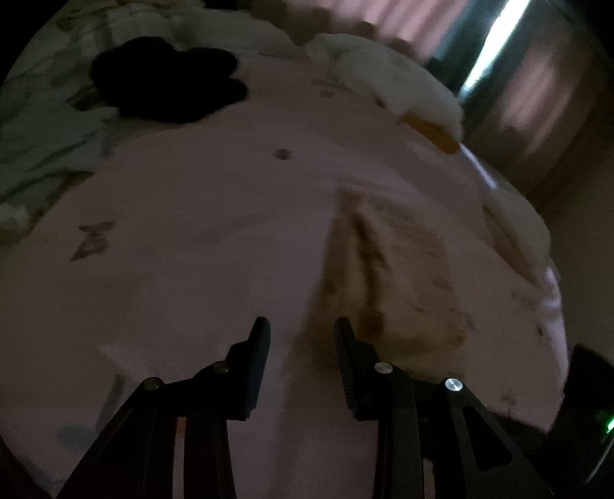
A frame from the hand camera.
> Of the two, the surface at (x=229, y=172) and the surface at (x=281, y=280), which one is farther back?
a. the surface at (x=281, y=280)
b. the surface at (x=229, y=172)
b
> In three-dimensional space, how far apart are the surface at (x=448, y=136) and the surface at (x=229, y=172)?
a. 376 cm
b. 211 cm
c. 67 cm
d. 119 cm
c
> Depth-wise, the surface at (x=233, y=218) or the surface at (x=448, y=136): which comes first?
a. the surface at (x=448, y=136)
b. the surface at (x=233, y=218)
b
